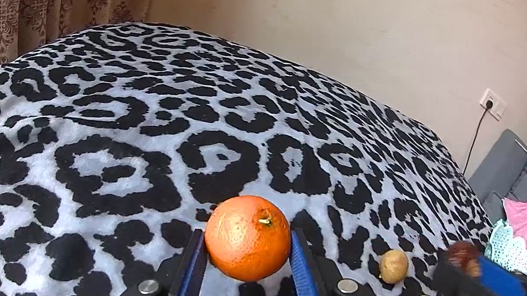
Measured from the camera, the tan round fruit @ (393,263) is 17.8 cm away.
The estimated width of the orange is 3.7 cm.
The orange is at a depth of 10.4 cm.
